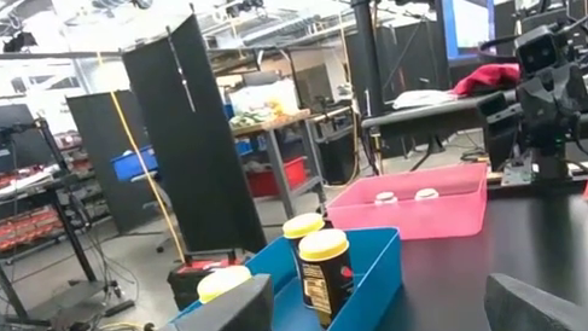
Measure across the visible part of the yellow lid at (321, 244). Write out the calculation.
Physical size ≈ 4.9 cm
Opposite edges: (299, 251), (346, 238)
Size in pixels = √((346 - 299)² + (251 - 238)²) = 49 px
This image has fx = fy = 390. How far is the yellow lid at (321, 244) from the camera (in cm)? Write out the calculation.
Depth = focal length × physical size / size in pixels = 390 × 4.9 / 49 = 39.0 cm
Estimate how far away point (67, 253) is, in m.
4.123
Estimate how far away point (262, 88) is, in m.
3.220
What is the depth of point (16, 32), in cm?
459.4
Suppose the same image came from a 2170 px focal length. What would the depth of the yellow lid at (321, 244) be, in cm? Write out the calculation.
Depth = focal length × physical size / size in pixels = 2170 × 4.9 / 49 = 217.0 cm
